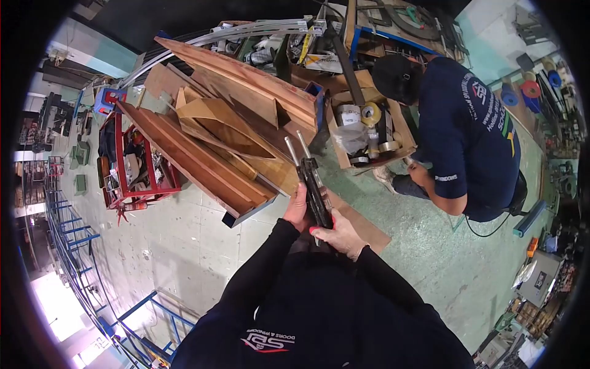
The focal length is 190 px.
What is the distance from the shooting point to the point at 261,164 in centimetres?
113.2

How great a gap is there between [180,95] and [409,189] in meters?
1.468

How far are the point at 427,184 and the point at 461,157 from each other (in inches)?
9.33

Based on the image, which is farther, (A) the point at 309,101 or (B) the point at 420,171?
(B) the point at 420,171

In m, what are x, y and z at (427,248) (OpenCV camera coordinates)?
(1.120, 0.580, 1.392)

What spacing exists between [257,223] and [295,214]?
1039 millimetres

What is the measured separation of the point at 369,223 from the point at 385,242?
255mm

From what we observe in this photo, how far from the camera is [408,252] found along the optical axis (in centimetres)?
138.6

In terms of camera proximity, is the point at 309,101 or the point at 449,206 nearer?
the point at 449,206

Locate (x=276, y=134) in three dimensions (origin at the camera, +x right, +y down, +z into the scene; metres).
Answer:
(-0.174, -0.313, 1.151)

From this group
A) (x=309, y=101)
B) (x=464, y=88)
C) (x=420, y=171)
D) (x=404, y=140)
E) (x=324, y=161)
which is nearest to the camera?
(x=464, y=88)

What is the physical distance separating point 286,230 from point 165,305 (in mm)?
2513

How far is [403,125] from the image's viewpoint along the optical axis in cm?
93.7

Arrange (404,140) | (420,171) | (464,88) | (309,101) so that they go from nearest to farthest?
1. (464,88)
2. (309,101)
3. (420,171)
4. (404,140)

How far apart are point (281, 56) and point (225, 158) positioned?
32.20 inches

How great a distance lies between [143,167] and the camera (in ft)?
3.478

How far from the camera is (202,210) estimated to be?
1457 millimetres

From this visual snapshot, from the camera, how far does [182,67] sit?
127.2 centimetres

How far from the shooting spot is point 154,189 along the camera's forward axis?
3.615 feet

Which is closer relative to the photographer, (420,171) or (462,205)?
(462,205)

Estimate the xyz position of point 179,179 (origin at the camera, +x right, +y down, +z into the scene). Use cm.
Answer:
(-109.0, -4.5, 139.3)

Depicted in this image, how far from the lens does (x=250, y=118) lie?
1.147 meters

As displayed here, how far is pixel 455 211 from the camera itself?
0.425 metres
